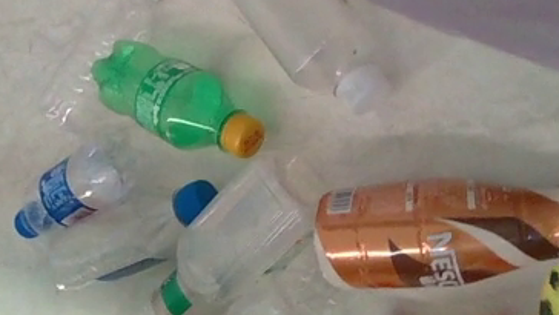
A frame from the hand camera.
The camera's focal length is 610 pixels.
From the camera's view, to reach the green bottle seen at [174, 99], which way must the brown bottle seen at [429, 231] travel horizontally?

left

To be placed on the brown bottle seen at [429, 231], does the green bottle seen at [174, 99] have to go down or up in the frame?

down

